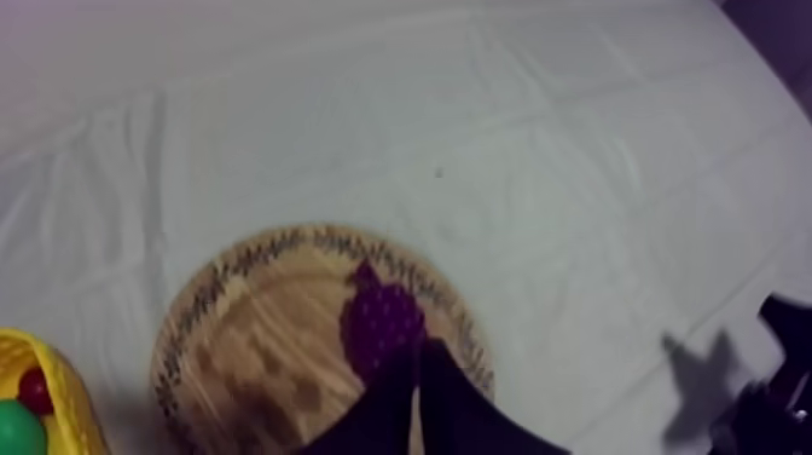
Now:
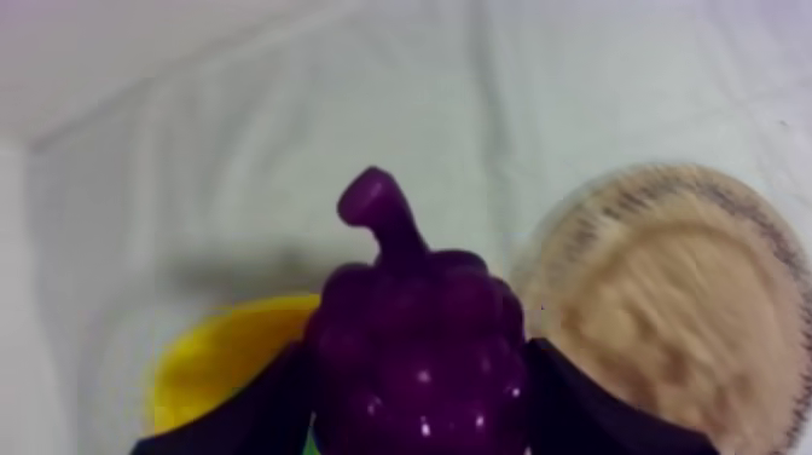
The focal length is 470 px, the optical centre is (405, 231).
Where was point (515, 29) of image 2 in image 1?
[185, 153]
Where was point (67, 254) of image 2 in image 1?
out of view
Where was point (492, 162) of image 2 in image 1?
[156, 263]
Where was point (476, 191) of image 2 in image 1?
[144, 286]
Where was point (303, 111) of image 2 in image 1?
[41, 230]
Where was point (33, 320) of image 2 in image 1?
out of view
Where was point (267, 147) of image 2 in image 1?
[18, 257]
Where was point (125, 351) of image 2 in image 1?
out of view
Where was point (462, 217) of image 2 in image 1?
[134, 306]
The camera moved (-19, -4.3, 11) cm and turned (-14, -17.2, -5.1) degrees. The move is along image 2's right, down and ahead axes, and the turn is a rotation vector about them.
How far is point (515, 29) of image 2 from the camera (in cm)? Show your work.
Same point in image 1: (185, 153)
Lens distortion: too large to triangulate
Estimated depth ≈ 39.5 cm
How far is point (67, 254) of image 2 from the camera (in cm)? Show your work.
Same point in image 1: out of view, so can't triangulate
Estimated depth ≈ 43.6 cm
